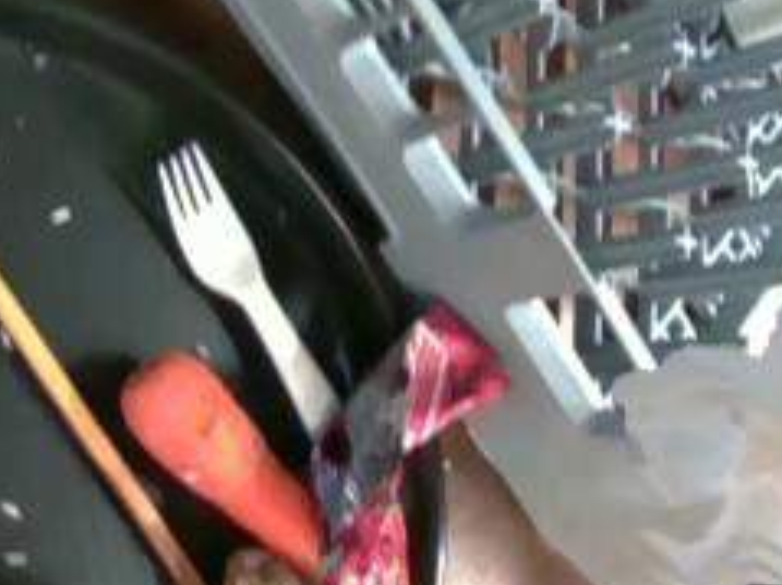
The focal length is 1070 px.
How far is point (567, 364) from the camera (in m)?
0.396
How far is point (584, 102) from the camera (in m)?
0.472
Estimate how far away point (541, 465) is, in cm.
43.4
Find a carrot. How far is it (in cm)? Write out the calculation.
Position in the image: (194, 433)
Endpoints: (201, 494), (263, 446)
Span in the image = sqrt((263 - 201)**2 + (494 - 446)**2) = 78 px
Actual span ~ 2.6 cm
Depth = focal length * actual span / span in the image = 1070 * 2.6 / 78 = 35.7 cm
